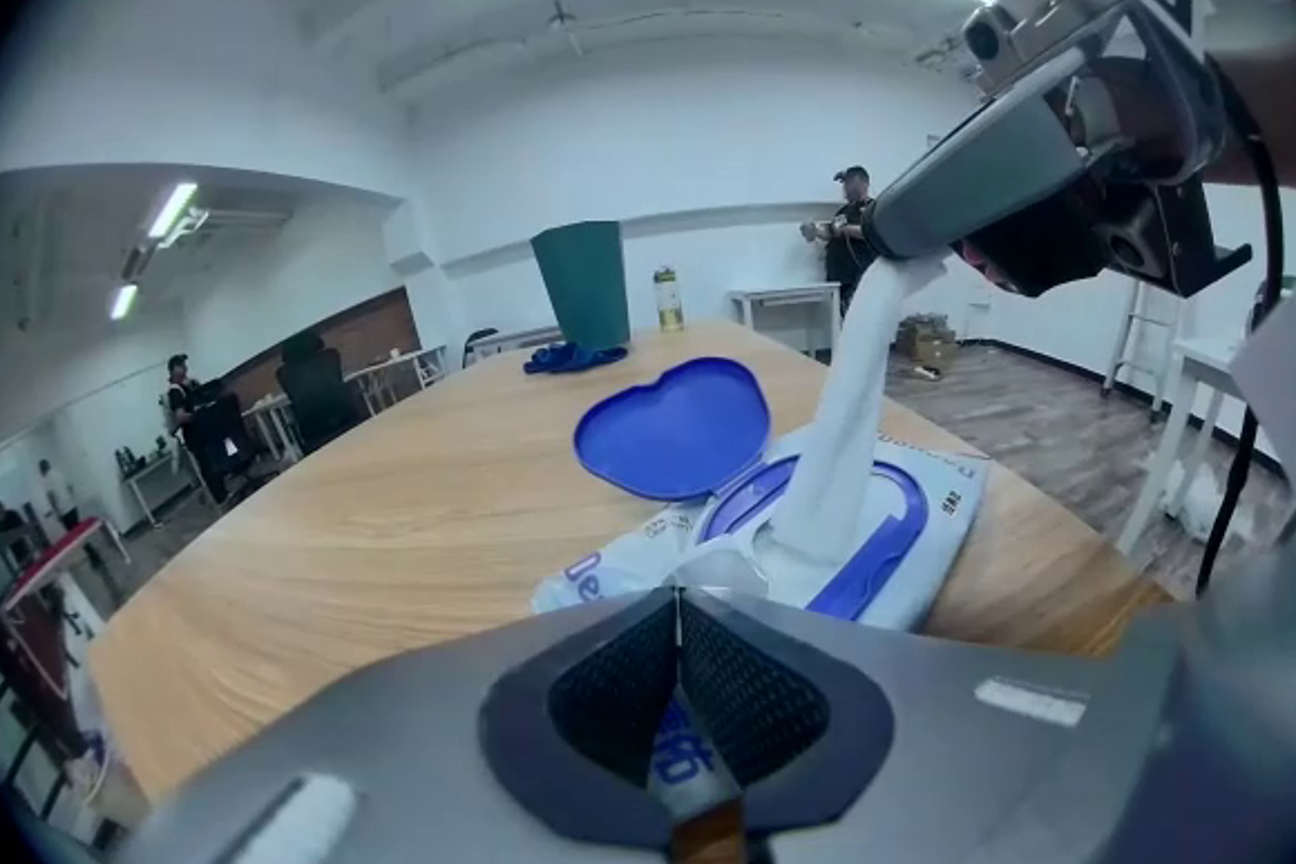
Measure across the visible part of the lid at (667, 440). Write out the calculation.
Real size ≈ 9.5 cm
Edge pixels: (595, 474), (762, 398)
Apparent size = √((762 - 595)² + (474 - 398)²) = 183 px
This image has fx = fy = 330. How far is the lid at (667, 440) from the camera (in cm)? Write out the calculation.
Depth = focal length × real size / apparent size = 330 × 9.5 / 183 = 17.1 cm
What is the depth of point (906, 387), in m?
2.235
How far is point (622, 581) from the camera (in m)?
0.114
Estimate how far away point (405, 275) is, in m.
2.528
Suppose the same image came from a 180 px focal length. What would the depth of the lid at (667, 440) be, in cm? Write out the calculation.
Depth = focal length × real size / apparent size = 180 × 9.5 / 183 = 9.3 cm
